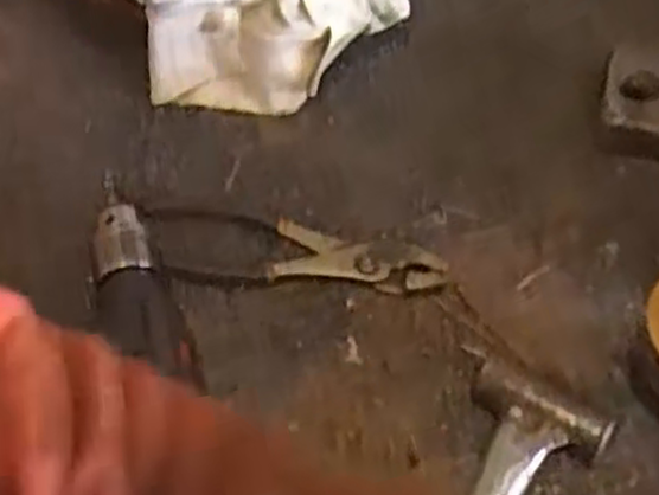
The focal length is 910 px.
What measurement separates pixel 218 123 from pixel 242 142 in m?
0.023

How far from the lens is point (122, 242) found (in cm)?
51.5

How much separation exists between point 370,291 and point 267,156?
11.5 centimetres

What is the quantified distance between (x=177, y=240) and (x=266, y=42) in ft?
0.458

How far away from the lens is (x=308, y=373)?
544mm

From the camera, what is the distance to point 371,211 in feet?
1.990

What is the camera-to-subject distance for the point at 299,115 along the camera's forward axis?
24.24 inches

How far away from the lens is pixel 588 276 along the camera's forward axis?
1.868ft

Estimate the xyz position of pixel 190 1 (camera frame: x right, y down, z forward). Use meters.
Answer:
(-0.089, -0.158, 0.570)

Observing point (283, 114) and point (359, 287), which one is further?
point (283, 114)

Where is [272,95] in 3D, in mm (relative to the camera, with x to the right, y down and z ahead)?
(-39, -103, 611)

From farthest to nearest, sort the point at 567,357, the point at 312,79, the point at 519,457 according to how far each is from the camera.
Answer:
the point at 312,79
the point at 567,357
the point at 519,457

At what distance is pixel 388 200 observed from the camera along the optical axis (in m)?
0.607

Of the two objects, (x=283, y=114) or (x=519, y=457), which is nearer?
(x=519, y=457)

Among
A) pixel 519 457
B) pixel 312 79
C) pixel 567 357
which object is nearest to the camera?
pixel 519 457

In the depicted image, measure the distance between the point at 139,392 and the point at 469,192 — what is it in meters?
0.383

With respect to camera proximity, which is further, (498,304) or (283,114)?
(283,114)

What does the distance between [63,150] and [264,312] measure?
7.54 inches

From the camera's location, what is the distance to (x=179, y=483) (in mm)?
265

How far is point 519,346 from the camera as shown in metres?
0.554

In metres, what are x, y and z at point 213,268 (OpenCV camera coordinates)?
(-0.072, 0.012, 0.565)

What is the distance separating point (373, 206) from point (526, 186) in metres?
0.104

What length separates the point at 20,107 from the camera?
61.9cm
